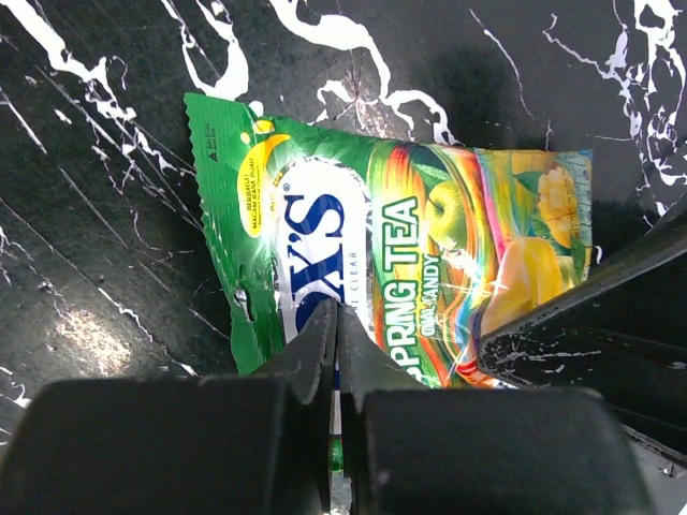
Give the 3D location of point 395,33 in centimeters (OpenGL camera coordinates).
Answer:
(1.9, 8.7, -15.9)

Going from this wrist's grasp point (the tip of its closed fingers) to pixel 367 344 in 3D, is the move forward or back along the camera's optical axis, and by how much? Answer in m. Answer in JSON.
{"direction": "back", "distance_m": 0.044}

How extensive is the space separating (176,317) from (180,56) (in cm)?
8.7

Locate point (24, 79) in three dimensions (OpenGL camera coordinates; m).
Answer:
(-0.094, 0.053, -0.122)

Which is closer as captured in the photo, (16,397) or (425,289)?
(16,397)

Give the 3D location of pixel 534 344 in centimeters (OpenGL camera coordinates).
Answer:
(5.9, -2.6, -13.0)

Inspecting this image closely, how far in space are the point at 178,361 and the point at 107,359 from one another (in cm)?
2.2

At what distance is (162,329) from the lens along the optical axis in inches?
5.65

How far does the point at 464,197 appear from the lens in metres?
0.141

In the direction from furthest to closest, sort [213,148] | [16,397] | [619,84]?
[619,84]
[213,148]
[16,397]

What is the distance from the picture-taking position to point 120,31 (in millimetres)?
129

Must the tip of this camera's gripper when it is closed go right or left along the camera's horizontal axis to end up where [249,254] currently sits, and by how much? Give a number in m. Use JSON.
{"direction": "left", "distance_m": 0.029}

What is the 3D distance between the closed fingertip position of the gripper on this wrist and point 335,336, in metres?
0.031

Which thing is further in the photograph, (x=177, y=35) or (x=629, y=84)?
(x=629, y=84)

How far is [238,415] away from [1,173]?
131 millimetres

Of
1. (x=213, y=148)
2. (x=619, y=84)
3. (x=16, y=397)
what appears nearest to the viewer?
(x=16, y=397)

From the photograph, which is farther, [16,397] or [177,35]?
[177,35]

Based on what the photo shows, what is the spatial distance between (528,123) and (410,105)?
6.0cm

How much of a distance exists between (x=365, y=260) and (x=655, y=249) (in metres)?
0.077

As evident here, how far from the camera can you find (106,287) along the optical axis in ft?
0.446

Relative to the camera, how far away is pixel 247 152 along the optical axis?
131 millimetres

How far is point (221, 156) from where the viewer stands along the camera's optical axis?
5.14 inches

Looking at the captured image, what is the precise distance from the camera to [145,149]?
5.31 inches

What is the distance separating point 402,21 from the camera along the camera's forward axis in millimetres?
160

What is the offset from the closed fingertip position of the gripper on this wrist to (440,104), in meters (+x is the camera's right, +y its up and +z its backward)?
(0.041, 0.083, -0.020)

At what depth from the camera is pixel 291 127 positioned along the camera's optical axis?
135 millimetres

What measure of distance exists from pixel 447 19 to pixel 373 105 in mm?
48
